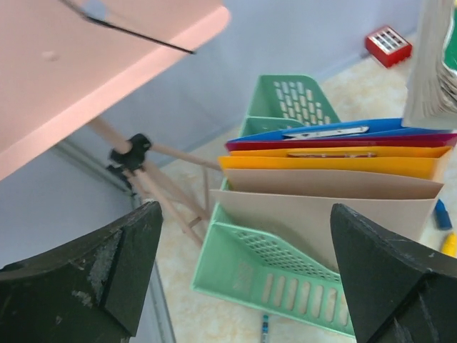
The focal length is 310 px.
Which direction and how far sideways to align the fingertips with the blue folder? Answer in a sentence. Centering the tool tip on the blue folder calls for a sideways translation of 0.154 m to the right.
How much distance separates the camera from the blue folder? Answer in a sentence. In this image, the depth of the blue folder is roughly 0.331 m.
